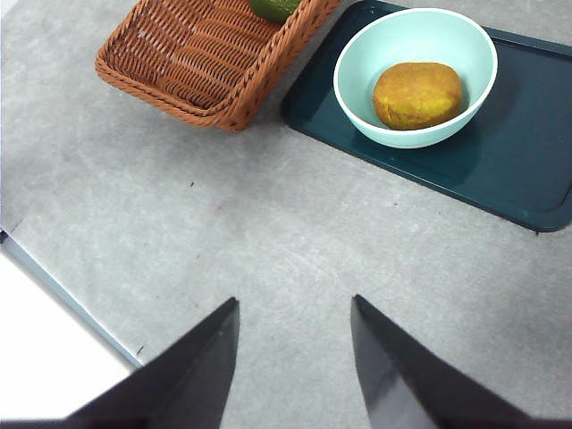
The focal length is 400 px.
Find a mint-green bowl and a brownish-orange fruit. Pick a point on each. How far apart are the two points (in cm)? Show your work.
Mint-green bowl: at (358, 97), depth ≈ 34.7 cm
Brownish-orange fruit: at (416, 94), depth ≈ 31.2 cm
Difference in the image plane ≈ 4.0 cm
Depth difference = 34.7 - 31.2 = 3.5 cm
Straight-line distance = √(difference in the image plane² + depth difference²) = √(4.0² + 3.5²) = 5.3 cm
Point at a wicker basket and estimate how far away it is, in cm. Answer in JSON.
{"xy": [206, 63], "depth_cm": 45.0}
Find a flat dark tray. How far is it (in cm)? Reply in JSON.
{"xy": [517, 169], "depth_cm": 31.5}
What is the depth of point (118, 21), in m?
0.54
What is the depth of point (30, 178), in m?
0.47
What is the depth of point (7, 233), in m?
0.44
